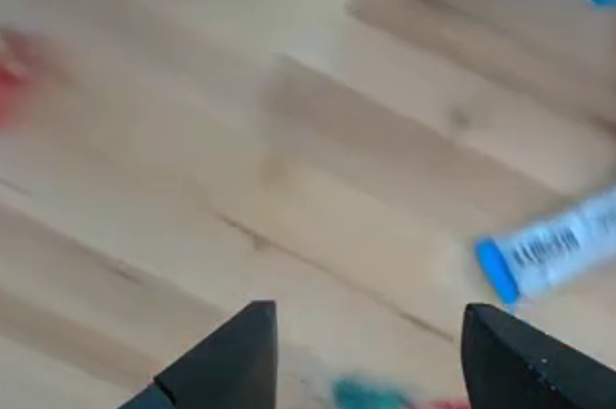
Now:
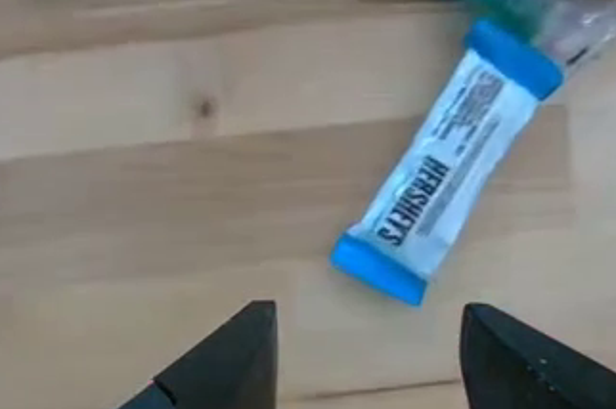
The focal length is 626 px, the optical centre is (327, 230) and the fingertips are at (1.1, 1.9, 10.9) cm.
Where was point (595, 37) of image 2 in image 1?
out of view
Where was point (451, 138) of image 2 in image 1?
[588, 226]
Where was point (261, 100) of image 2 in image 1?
[495, 136]
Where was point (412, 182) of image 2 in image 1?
[549, 235]
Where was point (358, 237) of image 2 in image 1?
[499, 249]
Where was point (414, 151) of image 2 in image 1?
[563, 220]
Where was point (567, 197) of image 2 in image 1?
out of view
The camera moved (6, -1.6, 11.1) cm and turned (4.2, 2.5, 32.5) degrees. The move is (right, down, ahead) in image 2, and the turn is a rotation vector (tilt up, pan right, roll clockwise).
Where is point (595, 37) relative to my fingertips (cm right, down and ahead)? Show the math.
Match in image 1: out of view, so can't triangulate
Depth ≈ 19.9 cm
Right of the camera = (x − centre x) × depth ÷ focal length = (595 − 327) × 19.9 ÷ 626 = 8.5 cm
Down from the camera = (y − centre y) × depth ÷ focal length = (37 − 230) × 19.9 ÷ 626 = -6.1 cm
From the fingertips = (right, down, depth) − fingertips = (8.5, -6.1, 19.9) − (1.1, 1.9, 10.9) = (7.4, -8.0, 9.0) cm
Would the fingertips close on that exact spot? no
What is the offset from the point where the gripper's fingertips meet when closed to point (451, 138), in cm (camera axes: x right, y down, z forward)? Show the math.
Match in image 1: (588, 226)
Lens distortion: small
Without the rotation = (588, 226) rotated by (-4.2, -2.5, -32.5) degrees = (527, 140)
Shift in x = 527 − 451 = 76 px
Pixels from centre = 527 − 327 = 200 px
Depth = (focal length × move right − pixels from centre × move ahead) ÷ shift = (626 × 6 − 200 × 11.1) ÷ 76 = (3756 − 2220) ÷ 76 = 1536 ÷ 76 = 20.2 cm
Right of the camera = (x − centre x) × depth ÷ focal length = (451 − 327) × 20.2 ÷ 626 = 4.0 cm
Down from the camera = (y − centre y) × depth ÷ focal length = (138 − 230) × 20.2 ÷ 626 = -3.0 cm
From the fingertips = (right, down, depth) − fingertips = (4.0, -3.0, 20.2) − (1.1, 1.9, 10.9) = (2.9, -4.9, 9.3) cm
Would the fingertips close on that exact spot? no
